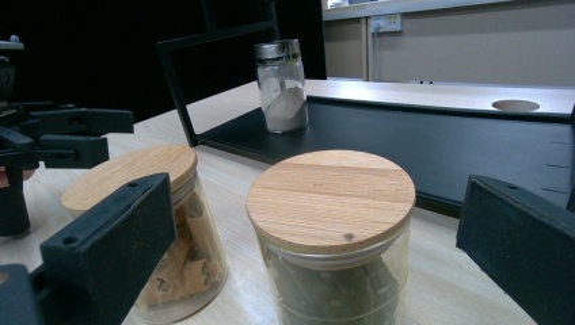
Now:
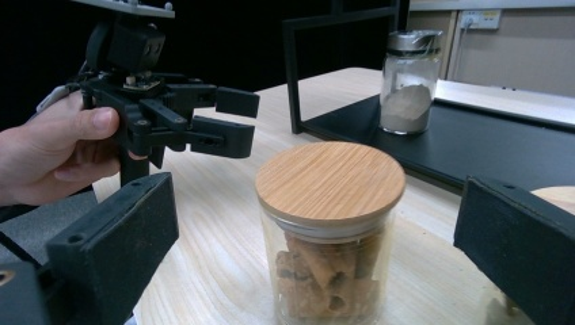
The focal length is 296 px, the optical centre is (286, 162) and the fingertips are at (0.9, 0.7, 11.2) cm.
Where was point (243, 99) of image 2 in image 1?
[115, 117]
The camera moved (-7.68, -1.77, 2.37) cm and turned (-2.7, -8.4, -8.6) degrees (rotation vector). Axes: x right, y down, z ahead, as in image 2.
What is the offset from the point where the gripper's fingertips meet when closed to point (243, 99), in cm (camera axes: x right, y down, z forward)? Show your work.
Match in image 1: (115, 117)
Lens distortion: small
Corrected for the turn = (115, 117) rotated by (2.7, 8.4, 8.6) degrees = (176, 86)
Shift in x = 176 - 243 = -67 px
Pixels from centre = 176 - 286 = -110 px
Depth = (focal length * move right - pixels from centre * move ahead) / shift = (296 * (-7.68) - (-110) * 2.37) / (-67) = (-2273.28 - (-260.7)) / (-67) = -2012.58 / (-67) = 30.0 cm
Right of the camera = (x - centre x) * depth / focal length = (243 - 286) * 30.0 / 296 = -4.4 cm
Down from the camera = (y - centre y) * depth / focal length = (99 - 162) * 30.0 / 296 = -6.4 cm
Offset = (right, down, depth) - fingertips = (-4.4, -6.4, 30.0) - (0.9, 0.7, 11.2) = (-5.3, -7.1, 18.8) cm
Would the fingertips close on that exact spot? no
